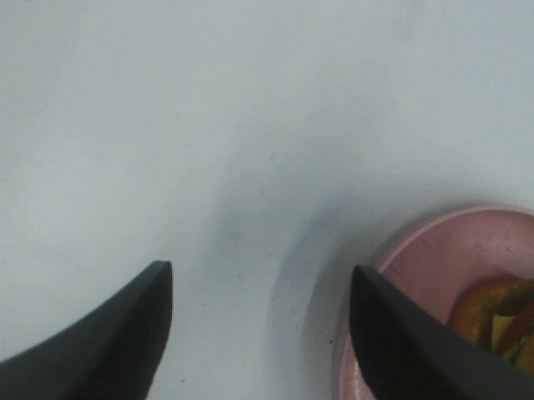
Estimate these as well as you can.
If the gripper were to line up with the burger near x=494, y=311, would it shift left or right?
Right.
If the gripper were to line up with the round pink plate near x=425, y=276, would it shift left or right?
Right.
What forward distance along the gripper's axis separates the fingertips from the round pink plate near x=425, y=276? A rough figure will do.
121mm.
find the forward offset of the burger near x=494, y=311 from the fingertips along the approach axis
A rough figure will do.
107mm.
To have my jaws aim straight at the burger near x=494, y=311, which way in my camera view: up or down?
Down.
